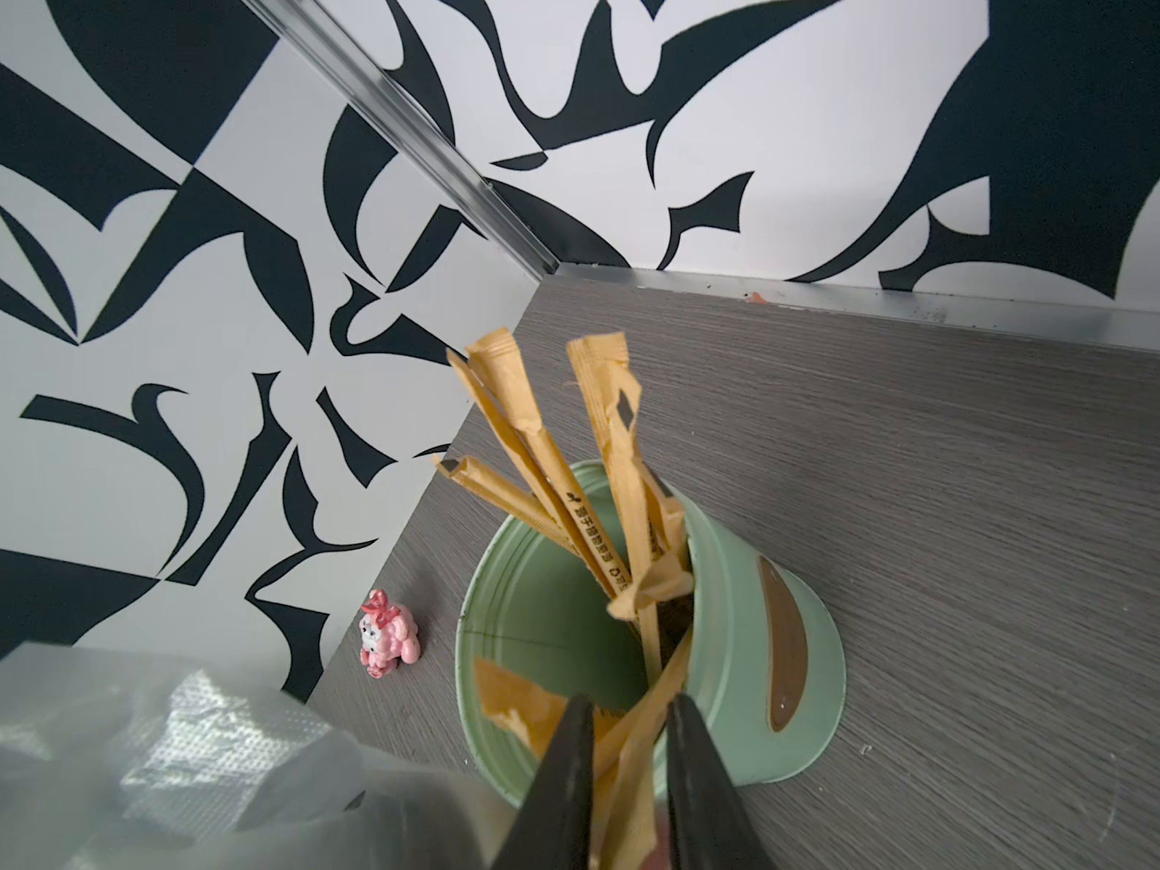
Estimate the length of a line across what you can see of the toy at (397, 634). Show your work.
True size ~ 4.7 cm
Edge pixels: (361, 634), (417, 634)
Size in pixels = 417 - 361 = 56 px
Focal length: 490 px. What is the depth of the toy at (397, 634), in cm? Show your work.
Distance from the camera = focal length * true size / size in pixels = 490 * 4.7 / 56 = 41.1 cm
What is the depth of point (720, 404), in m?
0.364
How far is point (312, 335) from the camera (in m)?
0.491
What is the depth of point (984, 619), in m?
0.226
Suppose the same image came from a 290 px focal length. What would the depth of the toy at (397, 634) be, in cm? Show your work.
Distance from the camera = focal length * true size / size in pixels = 290 * 4.7 / 56 = 24.3 cm
